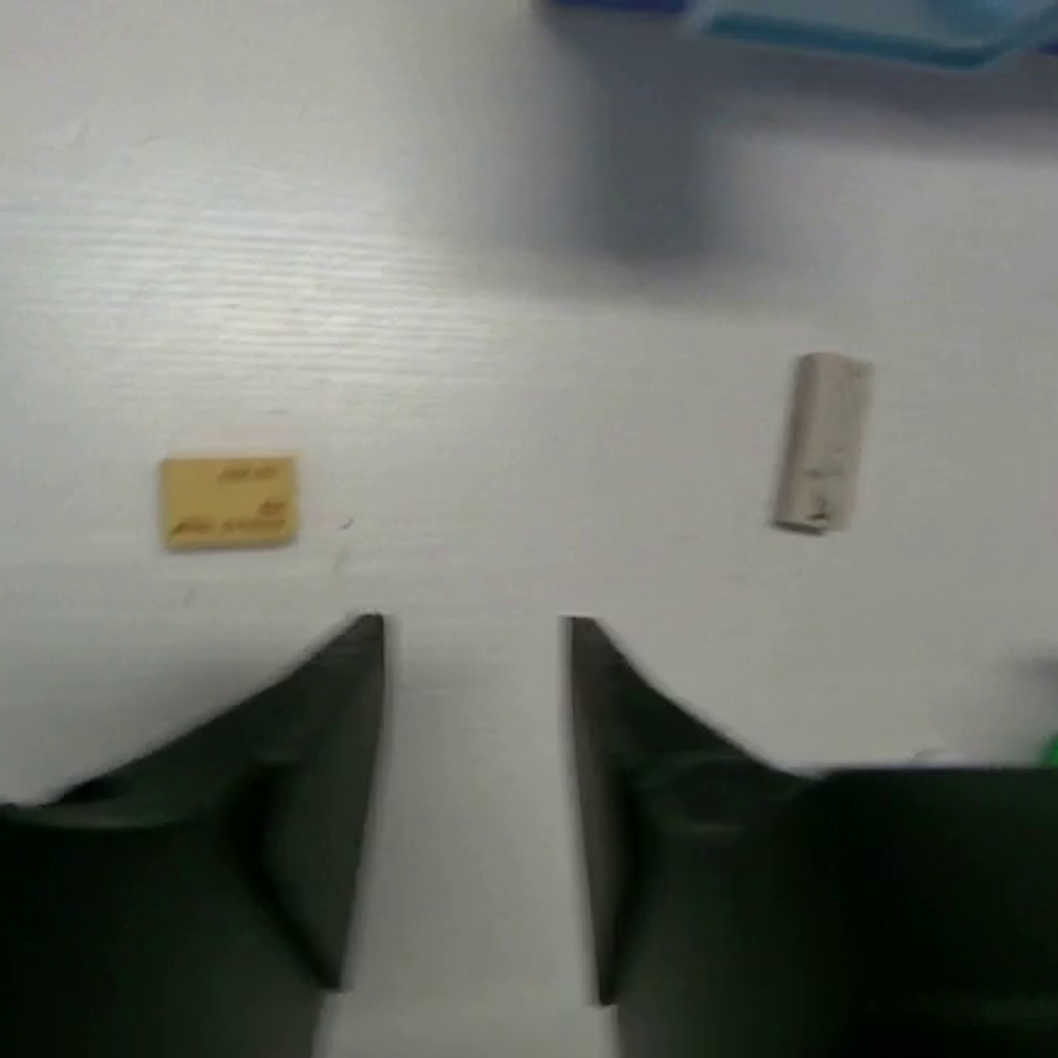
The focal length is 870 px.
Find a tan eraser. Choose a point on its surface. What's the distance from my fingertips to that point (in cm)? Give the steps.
Where the fingertips would meet: pixel (474, 635), depth ≈ 14.9 cm
Tan eraser: pixel (236, 501), depth ≈ 22.5 cm
Ahead = object depth - fingertip depth = 22.5 - 14.9 = 7.6 cm
Right of the fingertips ≈ -6.4 cm
Down from the fingertips ≈ -2.6 cm
Distance = √(ahead² + right² + down²) = √(7.6² + (-6.4)² + (-2.6)²) = 10.3 cm
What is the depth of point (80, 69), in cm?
20.8
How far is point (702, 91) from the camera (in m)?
0.26
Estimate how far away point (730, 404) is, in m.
0.27
